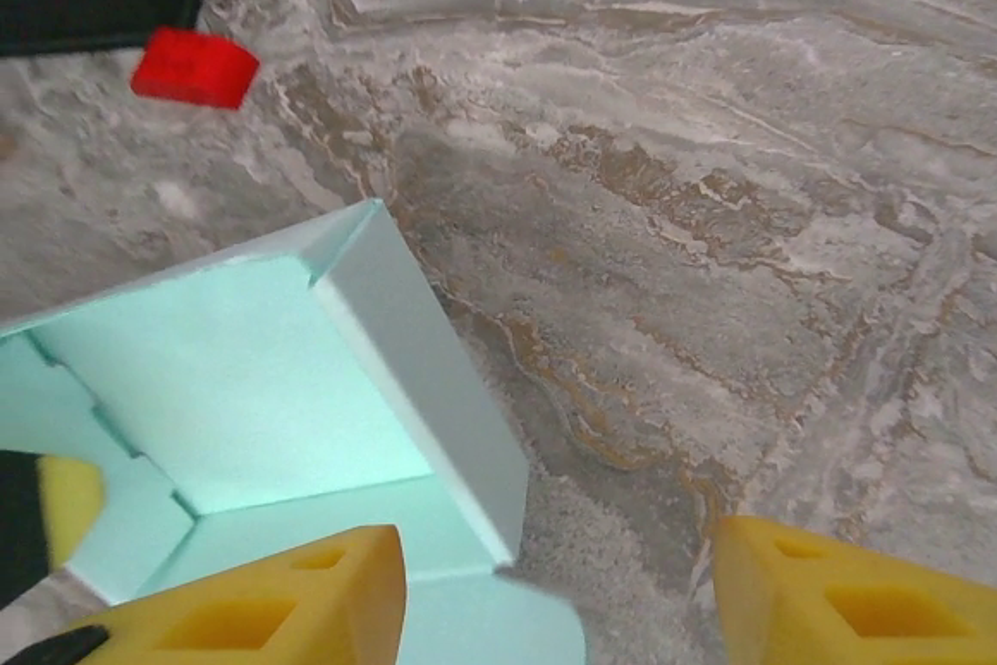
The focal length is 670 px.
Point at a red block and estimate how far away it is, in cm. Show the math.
Pixel: (195, 67)
Opposite edges: (141, 60), (253, 77)
Size in pixels = √((253 − 141)² + (77 − 60)²) = 113 px
Real size ≈ 5.7 cm
Depth = focal length × real size ÷ size in pixels = 670 × 5.7 ÷ 113 = 33.8 cm
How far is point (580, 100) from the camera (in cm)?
33.0
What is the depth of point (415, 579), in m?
0.204
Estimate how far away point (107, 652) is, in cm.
6.1
